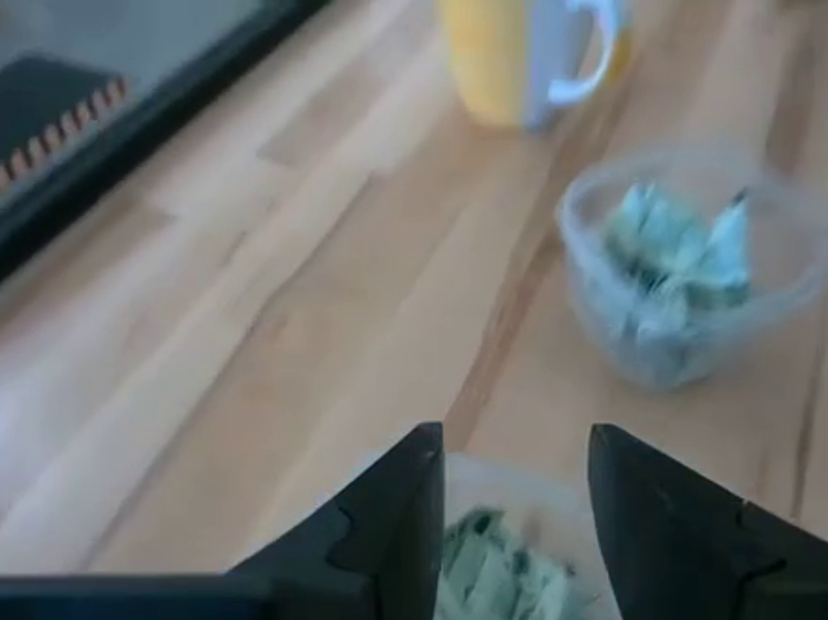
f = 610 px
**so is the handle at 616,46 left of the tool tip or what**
Nope.

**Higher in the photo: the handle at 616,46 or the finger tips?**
The handle at 616,46 is higher in the photo.

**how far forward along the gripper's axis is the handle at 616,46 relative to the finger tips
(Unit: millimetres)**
208 millimetres or so.

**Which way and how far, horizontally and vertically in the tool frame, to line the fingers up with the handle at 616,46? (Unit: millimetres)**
Move the gripper 59 millimetres to the right and 89 millimetres up.

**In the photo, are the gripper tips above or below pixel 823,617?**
In the photo, the gripper tips are above pixel 823,617.

